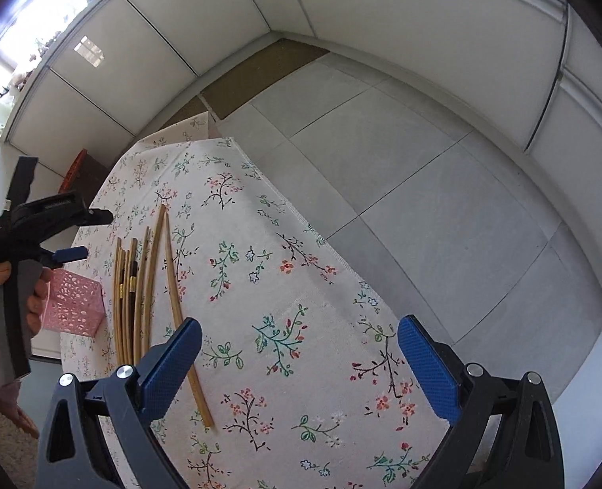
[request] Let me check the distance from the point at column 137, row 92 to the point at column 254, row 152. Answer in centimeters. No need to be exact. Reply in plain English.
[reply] Measured point to point, the point at column 137, row 92 and the point at column 254, row 152 are 71 centimeters apart.
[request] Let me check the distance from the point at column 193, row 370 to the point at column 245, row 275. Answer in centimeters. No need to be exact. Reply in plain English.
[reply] Measured point to point, the point at column 193, row 370 and the point at column 245, row 275 are 10 centimeters apart.
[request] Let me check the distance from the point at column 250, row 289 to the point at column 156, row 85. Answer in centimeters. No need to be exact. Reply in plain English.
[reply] Measured point to point, the point at column 250, row 289 and the point at column 156, row 85 are 109 centimeters apart.
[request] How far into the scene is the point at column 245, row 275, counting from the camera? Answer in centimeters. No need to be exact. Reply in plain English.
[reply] Along the camera's viewing axis, the point at column 245, row 275 is 19 centimeters out.
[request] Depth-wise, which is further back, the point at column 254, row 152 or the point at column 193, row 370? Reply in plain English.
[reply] Of the two, the point at column 254, row 152 and the point at column 193, row 370, the farther is the point at column 254, row 152.
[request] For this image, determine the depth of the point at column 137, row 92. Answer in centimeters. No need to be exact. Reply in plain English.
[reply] The point at column 137, row 92 appears at a camera distance of 71 centimeters.
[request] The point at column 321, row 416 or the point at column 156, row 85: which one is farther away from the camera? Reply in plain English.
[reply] Between the point at column 321, row 416 and the point at column 156, row 85, the one lying at greater depth is the point at column 156, row 85.
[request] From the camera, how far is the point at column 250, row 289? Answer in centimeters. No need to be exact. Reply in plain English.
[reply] From where the picture was taken, the point at column 250, row 289 is about 19 centimeters away.
